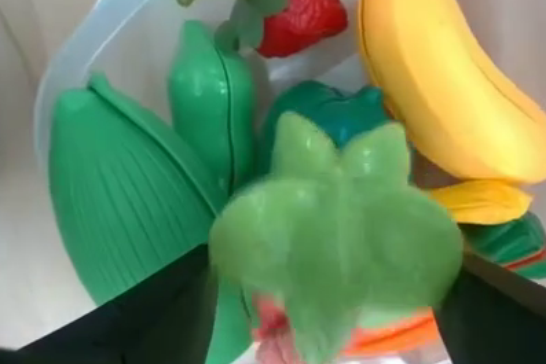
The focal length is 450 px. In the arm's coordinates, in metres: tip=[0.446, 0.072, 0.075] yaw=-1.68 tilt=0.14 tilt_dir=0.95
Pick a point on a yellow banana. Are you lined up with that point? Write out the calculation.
Yellow banana: pixel (480, 127)
Where the gripper would land: (319, 262)
Error right in the picture ≈ 0.047 m
Error up in the picture ≈ 0.027 m
Picture right, in the arm's axes = (cos(yaw), sin(yaw)) = (cos(-1.68), sin(-1.68)) = (-0.109, -0.994)
Picture up, in the arm's axes = (-sin(yaw), cos(yaw)) = (0.994, -0.109)
Move = error right × picture right + error up × picture up = 0.047 × (-0.109, -0.994) + 0.027 × (0.994, -0.109) = (0.022, -0.050) m
New position = tip + move = (0.446, 0.072) + (0.022, -0.050) = (0.468, 0.022) m
Length of the move = √(0.022² + (-0.050)²) = 0.055 m
Lined up (within 0.02 m)? 0.055 ≥ 0.02, so no
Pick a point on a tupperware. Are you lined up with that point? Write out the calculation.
Tupperware: pixel (538, 6)
Where the gripper would land: (319, 262)
Error right in the picture ≈ 0.072 m
Error up in the picture ≈ 0.065 m
Picture right, in the arm's axes = (cos(yaw), sin(yaw)) = (cos(-1.68), sin(-1.68)) = (-0.109, -0.994)
Picture up, in the arm's axes = (-sin(yaw), cos(yaw)) = (0.994, -0.109)
Move = error right × picture right + error up × picture up = 0.072 × (-0.109, -0.994) + 0.065 × (0.994, -0.109) = (0.057, -0.079) m
New position = tip + move = (0.446, 0.072) + (0.057, -0.079) = (0.503, -0.007) m
Length of the move = √(0.057² + (-0.079)²) = 0.097 m
Lined up (within 0.02 m)? 0.097 ≥ 0.02, so no
